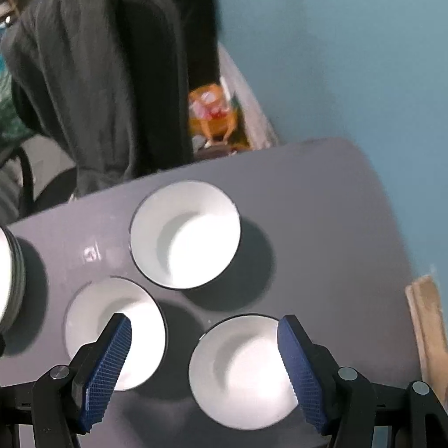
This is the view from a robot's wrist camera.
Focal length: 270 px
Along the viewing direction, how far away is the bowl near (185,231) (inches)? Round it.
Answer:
12
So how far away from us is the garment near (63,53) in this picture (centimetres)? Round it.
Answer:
29
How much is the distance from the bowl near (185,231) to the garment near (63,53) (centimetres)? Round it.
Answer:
34
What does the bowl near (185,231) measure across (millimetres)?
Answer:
106
